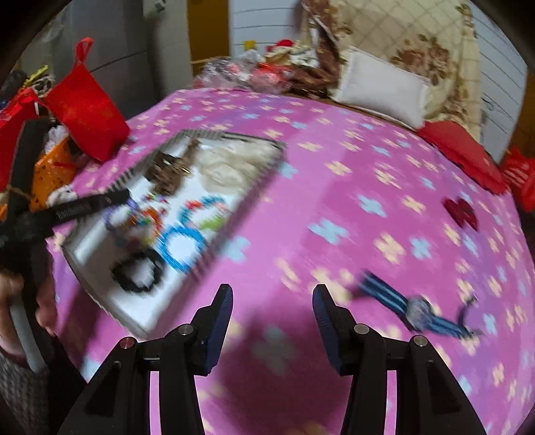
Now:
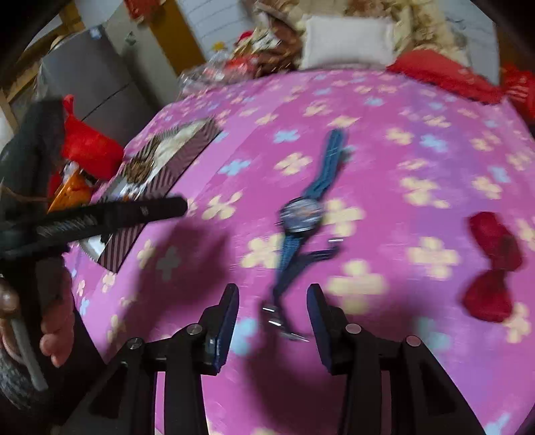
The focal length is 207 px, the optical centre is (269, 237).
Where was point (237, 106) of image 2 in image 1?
[290, 130]
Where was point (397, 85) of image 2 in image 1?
[437, 164]
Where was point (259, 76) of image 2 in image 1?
[288, 91]
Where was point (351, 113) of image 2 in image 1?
[416, 194]
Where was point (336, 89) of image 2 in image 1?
[391, 151]
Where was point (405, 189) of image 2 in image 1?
[458, 290]
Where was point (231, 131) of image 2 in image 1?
[300, 169]
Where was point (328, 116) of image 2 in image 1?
[400, 192]
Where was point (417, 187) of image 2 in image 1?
[464, 289]
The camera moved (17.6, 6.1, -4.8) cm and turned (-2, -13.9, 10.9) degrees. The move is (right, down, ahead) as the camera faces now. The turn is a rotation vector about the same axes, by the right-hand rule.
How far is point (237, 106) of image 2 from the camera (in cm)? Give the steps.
In image 1: (290, 130)
Lens distortion: too large to triangulate
Estimated depth: about 44.4 cm
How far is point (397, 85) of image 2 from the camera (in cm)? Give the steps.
In image 1: (437, 164)
Lens distortion: too large to triangulate
Estimated depth: about 31.7 cm
